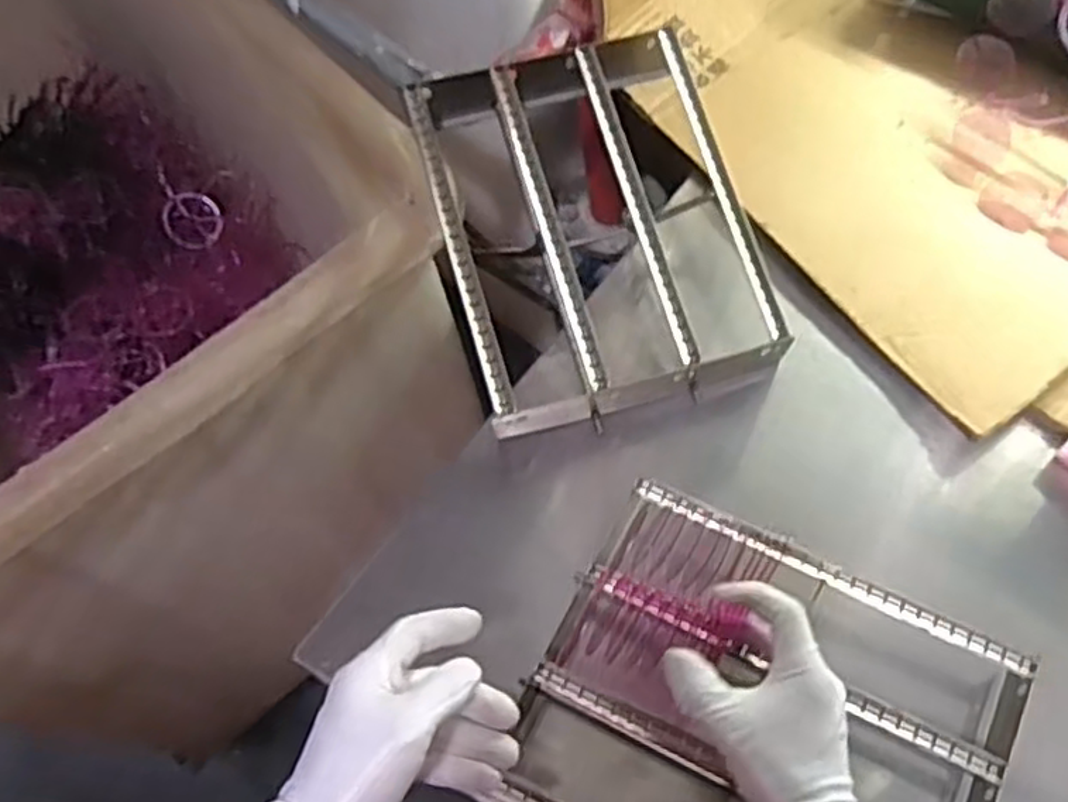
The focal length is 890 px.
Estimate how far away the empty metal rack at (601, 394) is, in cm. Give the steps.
Endpoints: (549, 55), (645, 408)
True size ≈ 31.1 cm
Size in the image = √((645 - 549)² + (408 - 55)²) = 366 px
Depth = focal length · true size / size in the image = 890 · 31.1 / 366 = 75.6 cm
